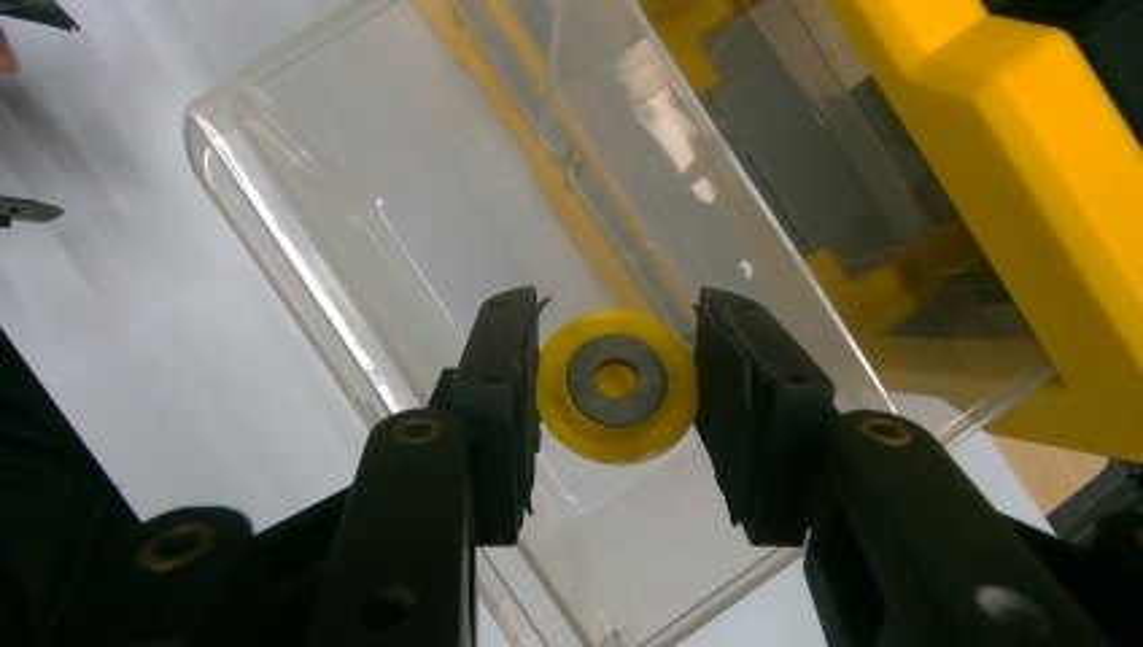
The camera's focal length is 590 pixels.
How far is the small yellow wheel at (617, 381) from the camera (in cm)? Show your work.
True size ≈ 2.4 cm
Endpoints: (617, 311), (617, 462)
Size in pixels = 462 − 311 = 151 px
Depth = focal length × true size / size in pixels = 590 × 2.4 / 151 = 9.4 cm
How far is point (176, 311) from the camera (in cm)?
36.3
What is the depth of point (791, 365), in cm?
7.8
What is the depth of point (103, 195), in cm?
35.9
